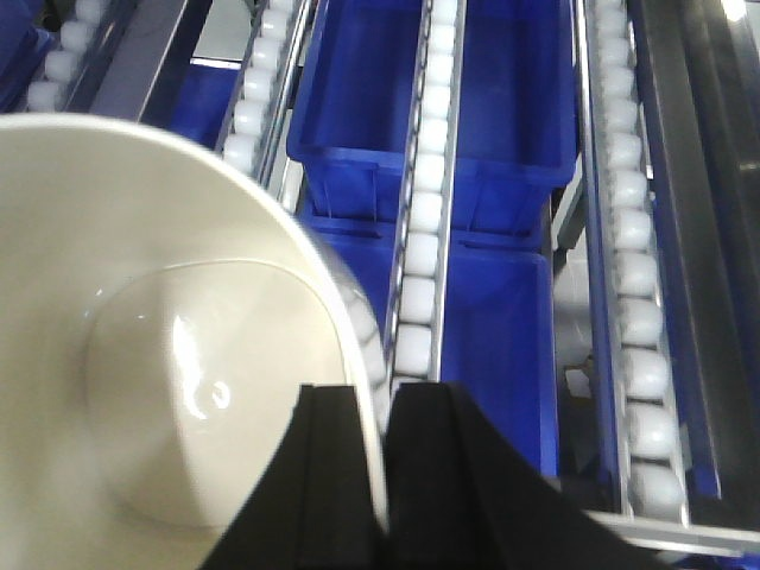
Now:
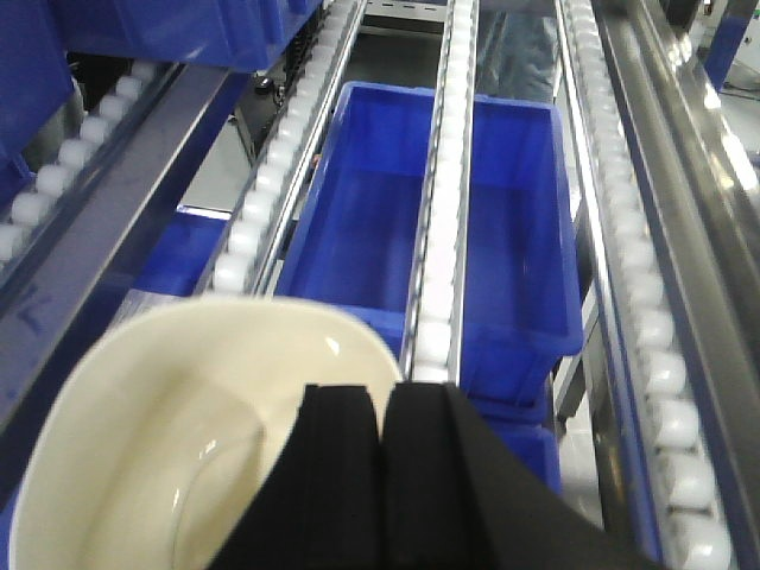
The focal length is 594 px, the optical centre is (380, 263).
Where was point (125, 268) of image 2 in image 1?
[156, 118]
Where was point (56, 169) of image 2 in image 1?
[76, 25]
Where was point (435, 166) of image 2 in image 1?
[431, 2]
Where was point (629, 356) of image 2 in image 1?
[600, 178]
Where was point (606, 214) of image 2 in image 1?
[593, 44]
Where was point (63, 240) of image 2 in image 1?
[99, 93]
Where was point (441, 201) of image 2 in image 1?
[437, 38]
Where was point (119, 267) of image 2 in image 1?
[151, 117]
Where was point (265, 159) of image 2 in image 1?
[268, 4]
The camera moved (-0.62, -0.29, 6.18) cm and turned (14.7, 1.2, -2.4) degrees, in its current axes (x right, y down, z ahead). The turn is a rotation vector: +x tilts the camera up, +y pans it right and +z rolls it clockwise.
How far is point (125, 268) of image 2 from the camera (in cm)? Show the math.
Same point in image 1: (156, 118)
Lens distortion: small
With the camera's turn undone = (156, 118) rotated by (-14.7, -1.2, 2.4) degrees = (152, 263)
Shift in x = 152 - 125 = 27 px
Pixels from centre = 152 - 380 = -228 px
Depth = (focal length · move right - pixels from centre · move ahead) / shift = (594 · (-0.62) - (-228) · 6.18) / 27 = (-368.28 - (-1409.04)) / 27 = 1040.76 / 27 = 38.5 cm
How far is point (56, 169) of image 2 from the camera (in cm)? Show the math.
Same point in image 1: (76, 25)
Lens distortion: small
With the camera's turn undone = (76, 25) rotated by (-14.7, -1.2, 2.4) degrees = (88, 175)
Shift in x = 88 - 56 = 32 px
Pixels from centre = 88 - 380 = -292 px
Depth = (focal length · move right - pixels from centre · move ahead) / shift = (594 · (-0.62) - (-292) · 6.18) / 32 = (-368.28 - (-1804.56)) / 32 = 1436.28 / 32 = 44.9 cm
